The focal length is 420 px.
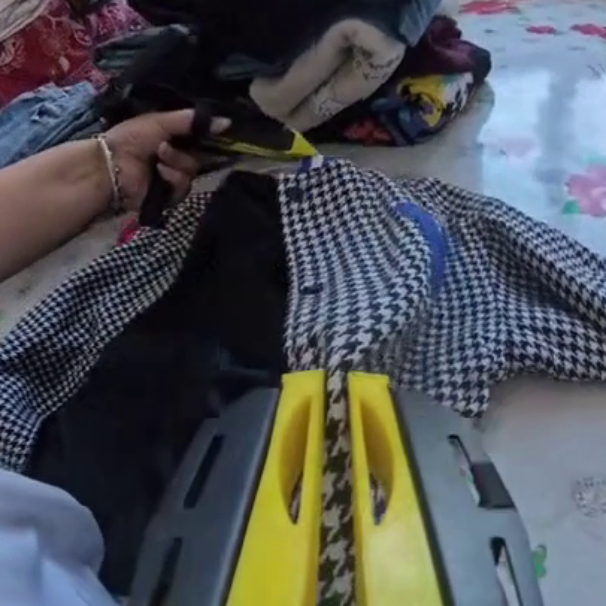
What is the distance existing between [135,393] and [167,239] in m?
0.24

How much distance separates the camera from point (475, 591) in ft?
0.18

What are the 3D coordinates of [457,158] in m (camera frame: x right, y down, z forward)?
(0.198, -0.194, 0.519)

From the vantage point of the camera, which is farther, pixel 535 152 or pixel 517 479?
pixel 535 152

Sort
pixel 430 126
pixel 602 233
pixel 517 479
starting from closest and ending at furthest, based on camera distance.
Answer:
pixel 517 479 < pixel 602 233 < pixel 430 126

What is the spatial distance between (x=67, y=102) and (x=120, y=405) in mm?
630

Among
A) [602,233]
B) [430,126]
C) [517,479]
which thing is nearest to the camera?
[517,479]

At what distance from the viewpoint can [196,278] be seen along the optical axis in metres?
0.47

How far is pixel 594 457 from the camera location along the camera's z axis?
0.823 ft

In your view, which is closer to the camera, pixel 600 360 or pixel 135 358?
pixel 600 360

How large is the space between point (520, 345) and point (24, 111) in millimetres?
919

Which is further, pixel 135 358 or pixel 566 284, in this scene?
pixel 135 358

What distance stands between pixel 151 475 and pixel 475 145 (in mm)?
553

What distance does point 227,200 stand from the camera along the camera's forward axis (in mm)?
488

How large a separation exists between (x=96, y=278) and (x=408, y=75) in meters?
0.49

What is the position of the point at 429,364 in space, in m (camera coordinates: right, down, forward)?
(0.094, 0.044, 0.301)

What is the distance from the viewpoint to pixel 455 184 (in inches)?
19.22

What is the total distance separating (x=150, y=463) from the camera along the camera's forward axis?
0.34 metres

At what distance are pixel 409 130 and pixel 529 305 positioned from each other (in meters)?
0.33

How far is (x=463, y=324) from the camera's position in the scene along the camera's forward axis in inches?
12.72

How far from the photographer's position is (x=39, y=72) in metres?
1.12

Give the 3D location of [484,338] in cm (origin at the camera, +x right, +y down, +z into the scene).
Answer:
(14.0, 2.4, 30.6)

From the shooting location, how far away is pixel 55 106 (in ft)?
2.25
